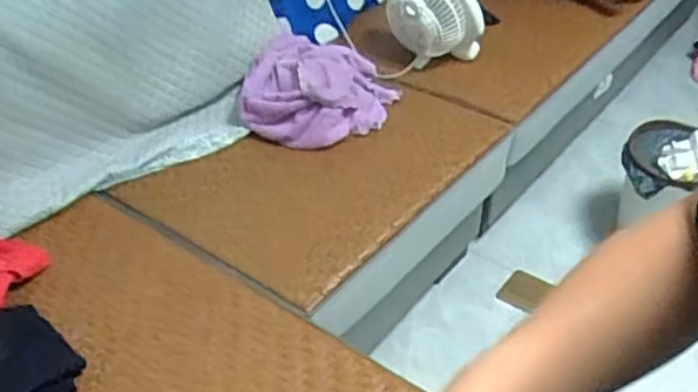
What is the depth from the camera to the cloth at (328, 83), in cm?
152.7
